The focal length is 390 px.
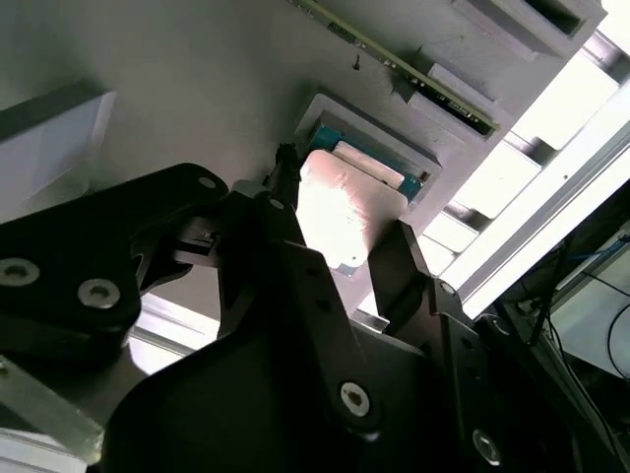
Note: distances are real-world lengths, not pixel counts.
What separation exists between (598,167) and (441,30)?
0.315ft

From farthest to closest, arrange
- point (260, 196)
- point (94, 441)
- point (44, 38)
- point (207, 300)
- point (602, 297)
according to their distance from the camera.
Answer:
point (602, 297)
point (207, 300)
point (44, 38)
point (260, 196)
point (94, 441)

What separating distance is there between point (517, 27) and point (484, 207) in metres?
0.082

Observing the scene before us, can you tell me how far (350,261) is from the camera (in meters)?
0.162

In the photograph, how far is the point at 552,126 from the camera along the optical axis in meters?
0.160

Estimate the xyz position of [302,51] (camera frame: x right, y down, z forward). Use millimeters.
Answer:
(-4, -66, 141)

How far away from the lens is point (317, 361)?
0.222ft

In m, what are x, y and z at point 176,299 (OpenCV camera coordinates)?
(-0.073, 0.035, 0.207)

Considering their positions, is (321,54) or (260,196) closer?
(260,196)

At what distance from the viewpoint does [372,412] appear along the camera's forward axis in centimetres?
6.4

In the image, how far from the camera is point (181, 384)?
0.203ft

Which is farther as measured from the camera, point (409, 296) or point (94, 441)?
point (409, 296)

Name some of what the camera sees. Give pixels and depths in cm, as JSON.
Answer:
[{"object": "cpu", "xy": [341, 211], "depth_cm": 14.9}]

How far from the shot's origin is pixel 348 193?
0.145 m

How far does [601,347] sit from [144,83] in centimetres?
151.6

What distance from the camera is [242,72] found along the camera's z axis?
0.145 m

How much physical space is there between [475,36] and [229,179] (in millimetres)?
109

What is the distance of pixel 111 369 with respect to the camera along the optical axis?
6.6 centimetres
